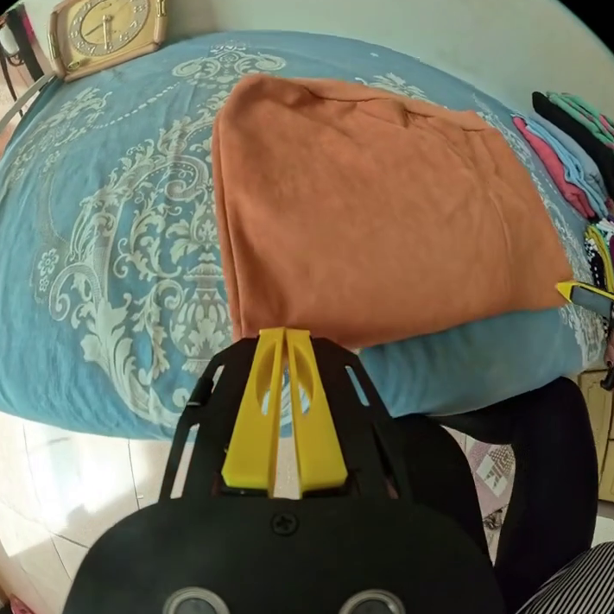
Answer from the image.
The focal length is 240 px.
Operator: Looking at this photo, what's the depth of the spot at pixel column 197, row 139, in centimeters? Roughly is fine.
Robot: I'd estimate 32 centimeters.
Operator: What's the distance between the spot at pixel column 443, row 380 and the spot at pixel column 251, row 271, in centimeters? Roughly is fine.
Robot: It's about 25 centimeters.
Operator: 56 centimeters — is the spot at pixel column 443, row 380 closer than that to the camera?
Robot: yes
